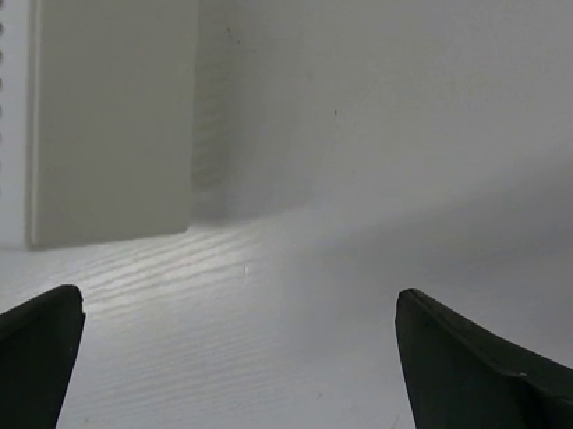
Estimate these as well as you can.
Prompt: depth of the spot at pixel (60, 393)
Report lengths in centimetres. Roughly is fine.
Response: 13 cm

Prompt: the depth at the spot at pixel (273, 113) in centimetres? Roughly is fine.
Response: 33 cm

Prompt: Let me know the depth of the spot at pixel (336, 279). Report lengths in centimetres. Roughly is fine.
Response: 33 cm

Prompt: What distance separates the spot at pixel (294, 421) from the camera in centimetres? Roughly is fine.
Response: 33 cm

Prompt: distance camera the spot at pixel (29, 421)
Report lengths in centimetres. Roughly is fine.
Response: 11 cm

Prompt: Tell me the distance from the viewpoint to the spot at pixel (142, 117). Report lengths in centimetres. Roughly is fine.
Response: 24 cm

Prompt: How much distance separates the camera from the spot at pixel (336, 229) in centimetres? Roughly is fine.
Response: 33 cm

